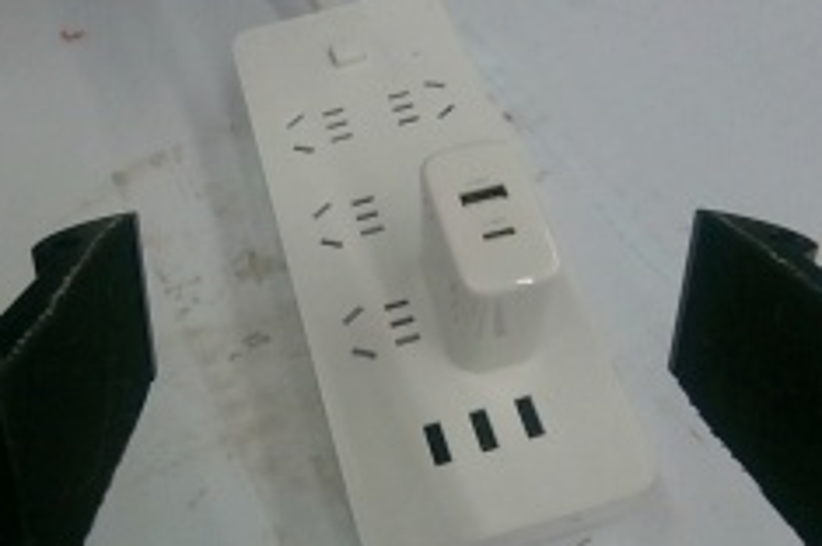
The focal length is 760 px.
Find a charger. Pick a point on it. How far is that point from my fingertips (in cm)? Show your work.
Where the fingertips would meet: at (412, 348), depth: about 11.2 cm
Charger: at (480, 250), depth: about 20.5 cm
Forward = object depth - fingertip depth = 20.5 - 11.2 = 9.3 cm
Right of the fingertips: about 2.6 cm
Down from the fingertips: about -2.1 cm
Distance = sqrt(forward^2 + right^2 + down^2) = sqrt(9.3^2 + 2.6^2 + (-2.1)^2) = 9.9 cm
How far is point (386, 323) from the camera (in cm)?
23.9
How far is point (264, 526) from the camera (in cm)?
24.1
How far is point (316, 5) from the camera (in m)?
0.340
